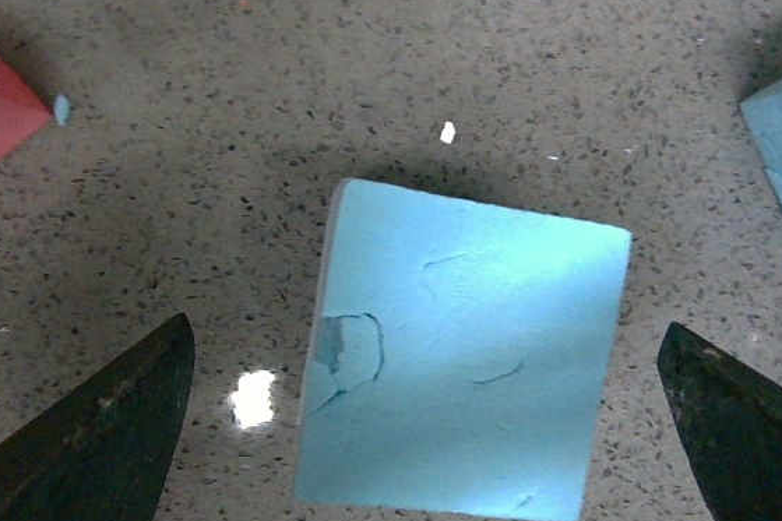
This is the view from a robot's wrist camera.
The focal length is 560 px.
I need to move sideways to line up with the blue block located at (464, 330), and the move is 7 mm right.
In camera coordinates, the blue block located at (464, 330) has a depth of 105 mm.
